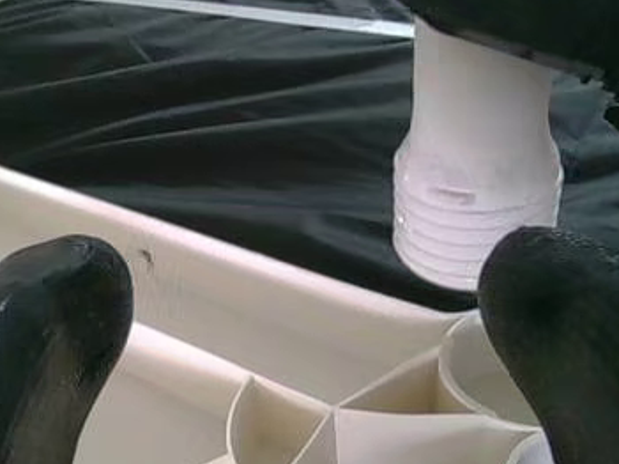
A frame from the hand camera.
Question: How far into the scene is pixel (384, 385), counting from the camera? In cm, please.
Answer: That's 20.8 centimetres.

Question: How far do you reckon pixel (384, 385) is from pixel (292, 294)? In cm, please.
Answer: About 6.1 centimetres, straight-line.

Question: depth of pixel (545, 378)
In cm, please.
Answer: Roughly 8.6 centimetres.

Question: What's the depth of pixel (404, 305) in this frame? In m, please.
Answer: Pixel (404, 305) sits about 0.232 metres away.

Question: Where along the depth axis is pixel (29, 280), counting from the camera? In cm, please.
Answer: Approximately 7.7 centimetres.

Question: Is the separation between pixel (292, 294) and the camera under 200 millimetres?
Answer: No

